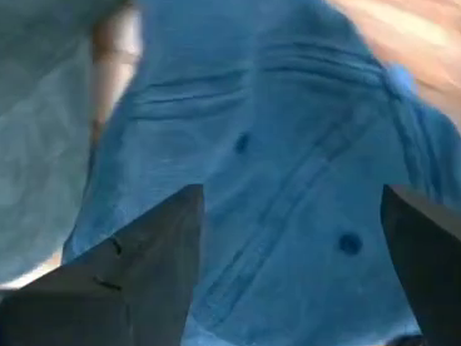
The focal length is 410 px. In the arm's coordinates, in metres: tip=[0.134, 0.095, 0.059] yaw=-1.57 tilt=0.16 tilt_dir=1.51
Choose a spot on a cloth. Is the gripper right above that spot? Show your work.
Cloth: at (266, 114)
Spot straight below the gripper: (312, 115)
Offset right in the picture ≈ -0.020 m
Offset up in the picture ≈ -0.001 m
Picture right, in the arm's axes = (cos(yaw), sin(yaw)) = (cos(-1.57), sin(-1.57)) = (0.001, -1.000)
Picture up, in the arm's axes = (-sin(yaw), cos(yaw)) = (1.000, 0.001)
Move = offset right × picture right + offset up × picture up = -0.020 × (0.001, -1.000) + (-0.001) × (1.000, 0.001) = (-0.001, 0.020) m
New position = tip + move = (0.134, 0.095) + (-0.001, 0.020) = (0.133, 0.115) m
Length of the move = √((-0.001)² + 0.020²) = 0.02002 m
Lined up (within 0.02 m)? 0.02002 ≥ 0.02, so no
